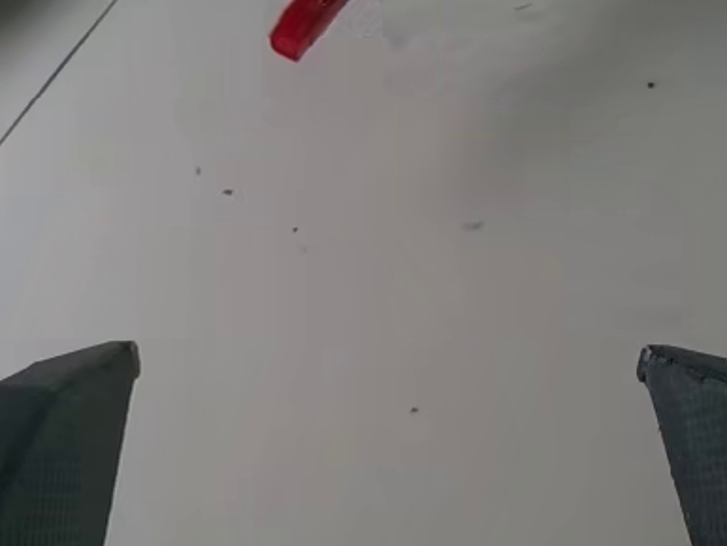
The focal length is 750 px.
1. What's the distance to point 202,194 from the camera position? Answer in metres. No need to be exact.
approximately 0.22 m
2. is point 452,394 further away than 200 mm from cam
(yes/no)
no
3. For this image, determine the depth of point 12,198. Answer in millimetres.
approximately 243 mm
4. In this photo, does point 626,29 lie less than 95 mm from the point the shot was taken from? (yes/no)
no
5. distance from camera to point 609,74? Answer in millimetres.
approximately 210 mm
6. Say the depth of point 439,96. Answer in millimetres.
approximately 222 mm
